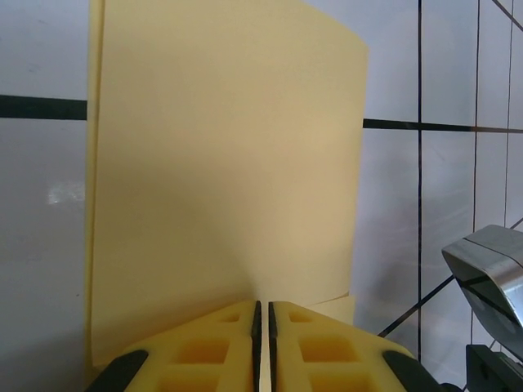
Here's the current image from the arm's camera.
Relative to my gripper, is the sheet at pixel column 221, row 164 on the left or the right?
left

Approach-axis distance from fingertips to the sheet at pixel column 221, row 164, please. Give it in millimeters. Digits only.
14

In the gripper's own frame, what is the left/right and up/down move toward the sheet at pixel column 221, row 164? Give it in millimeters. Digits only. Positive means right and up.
[-12, 41]

